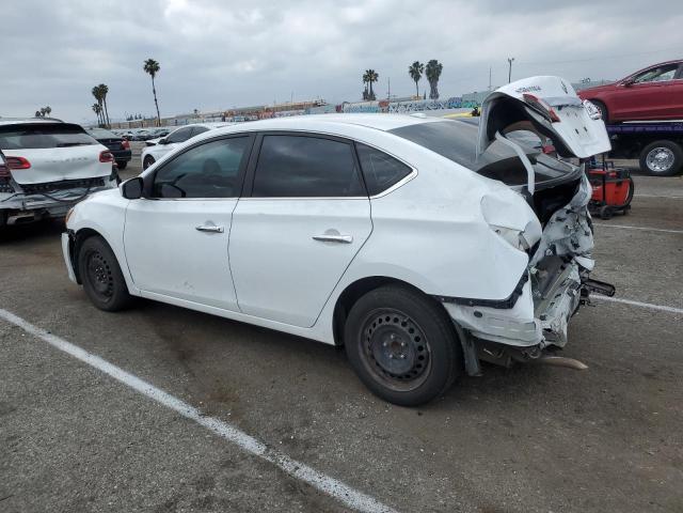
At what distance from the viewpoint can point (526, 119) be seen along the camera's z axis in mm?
3146

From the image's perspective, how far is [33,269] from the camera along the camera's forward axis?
6.55 m

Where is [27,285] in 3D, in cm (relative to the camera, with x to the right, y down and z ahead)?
(-342, 32, 589)

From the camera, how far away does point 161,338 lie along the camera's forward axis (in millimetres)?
4391

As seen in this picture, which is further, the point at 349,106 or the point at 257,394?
the point at 349,106

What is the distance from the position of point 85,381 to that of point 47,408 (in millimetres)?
366

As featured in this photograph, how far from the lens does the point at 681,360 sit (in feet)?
12.2

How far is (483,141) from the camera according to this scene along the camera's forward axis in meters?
3.13

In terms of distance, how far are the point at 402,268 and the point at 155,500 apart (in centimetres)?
167

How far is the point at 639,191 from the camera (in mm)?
10797

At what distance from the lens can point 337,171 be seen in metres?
3.33

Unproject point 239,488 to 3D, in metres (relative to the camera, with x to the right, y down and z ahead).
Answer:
(-0.49, 1.12, 2.61)

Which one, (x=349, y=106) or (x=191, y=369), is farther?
(x=349, y=106)

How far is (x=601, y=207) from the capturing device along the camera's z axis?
839cm

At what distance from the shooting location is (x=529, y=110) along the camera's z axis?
2996 millimetres

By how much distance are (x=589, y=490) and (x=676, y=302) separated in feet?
9.75

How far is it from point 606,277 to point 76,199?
7.06 m

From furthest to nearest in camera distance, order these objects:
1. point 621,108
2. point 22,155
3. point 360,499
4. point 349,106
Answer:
point 349,106 > point 621,108 > point 22,155 > point 360,499

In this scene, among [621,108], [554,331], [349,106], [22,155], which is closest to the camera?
[554,331]

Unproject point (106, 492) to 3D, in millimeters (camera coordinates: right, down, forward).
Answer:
(-1137, 1137, 2615)

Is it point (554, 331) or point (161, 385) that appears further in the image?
point (161, 385)

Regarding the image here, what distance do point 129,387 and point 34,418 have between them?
57 centimetres

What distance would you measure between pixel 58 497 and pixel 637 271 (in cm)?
556
